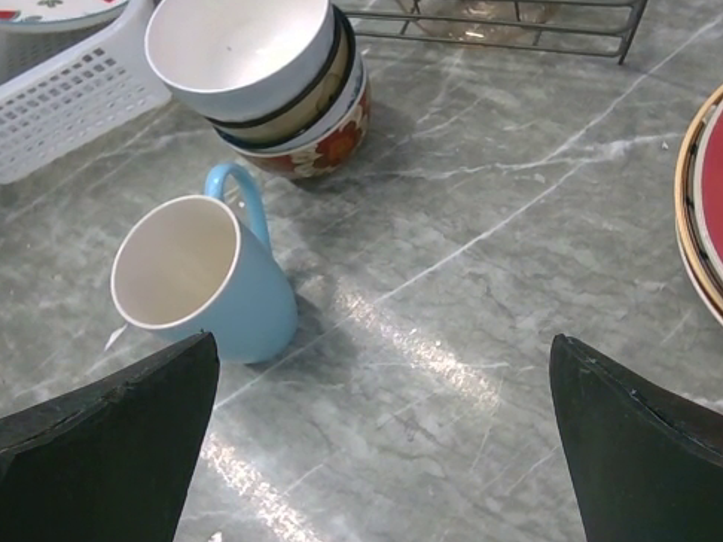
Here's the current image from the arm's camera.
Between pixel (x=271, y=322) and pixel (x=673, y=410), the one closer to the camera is pixel (x=673, y=410).
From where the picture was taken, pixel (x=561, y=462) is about 317 millimeters away.
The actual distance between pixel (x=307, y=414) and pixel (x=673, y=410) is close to 309 millimeters.
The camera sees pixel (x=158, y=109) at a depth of 557 millimeters.
